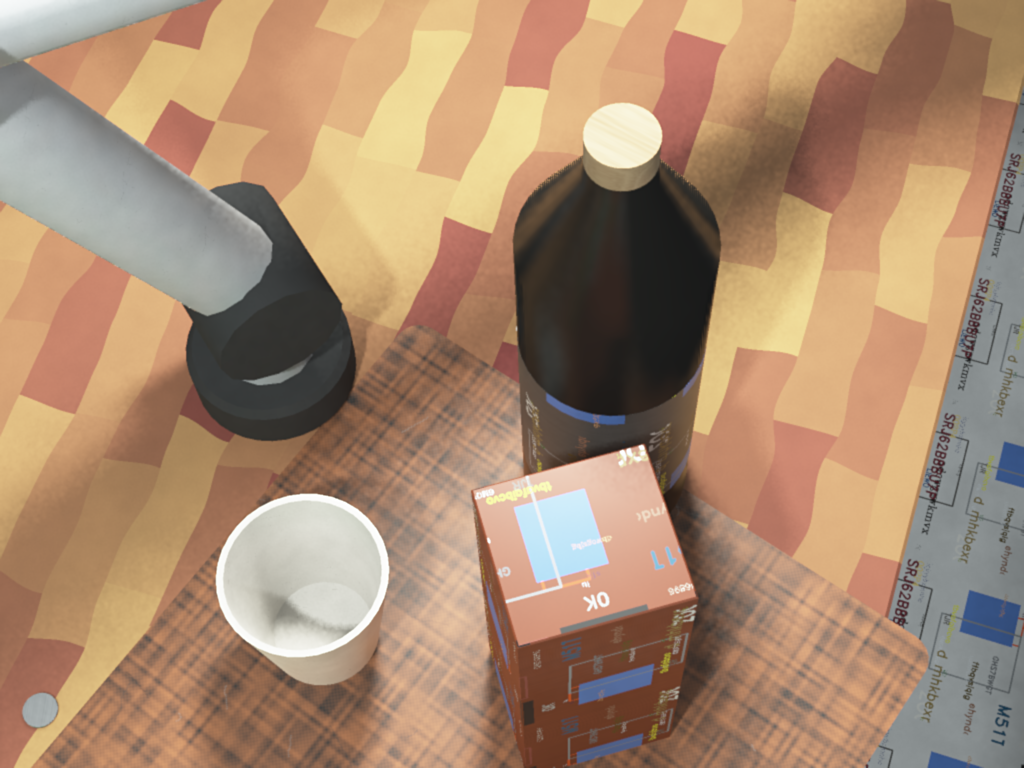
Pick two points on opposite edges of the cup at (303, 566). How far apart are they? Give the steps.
Real size ~ 8.6 cm
Edge pixels: (287, 672), (315, 495)
Size in the image = sqrt((315 - 287)**2 + (672 - 495)**2) = 179 px
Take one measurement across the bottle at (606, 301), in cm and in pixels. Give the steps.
Real size ~ 8.6 cm
Edge pixels: (515, 287), (710, 318)
Size in the image = sqrt((710 - 515)**2 + (318 - 287)**2) = 197 px
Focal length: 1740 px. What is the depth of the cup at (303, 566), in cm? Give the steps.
Distance = focal length * real size / size in the image = 1740 * 8.6 / 179 = 83.6 cm
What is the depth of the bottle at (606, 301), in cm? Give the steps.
Distance = focal length * real size / size in the image = 1740 * 8.6 / 197 = 76.0 cm
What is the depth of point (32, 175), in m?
0.688
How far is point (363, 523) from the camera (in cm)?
83.9
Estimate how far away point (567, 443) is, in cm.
82.3
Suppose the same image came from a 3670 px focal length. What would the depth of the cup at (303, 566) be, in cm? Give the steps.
Distance = focal length * real size / size in the image = 3670 * 8.6 / 179 = 176.3 cm
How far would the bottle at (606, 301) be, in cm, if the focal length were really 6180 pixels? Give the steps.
Distance = focal length * real size / size in the image = 6180 * 8.6 / 197 = 269.8 cm
